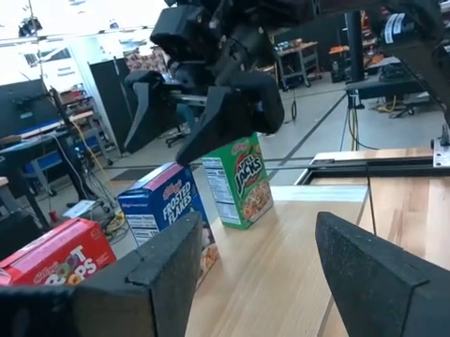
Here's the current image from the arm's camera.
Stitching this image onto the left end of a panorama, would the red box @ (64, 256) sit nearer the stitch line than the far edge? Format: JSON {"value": "no"}
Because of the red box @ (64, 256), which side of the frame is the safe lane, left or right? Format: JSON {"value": "right"}
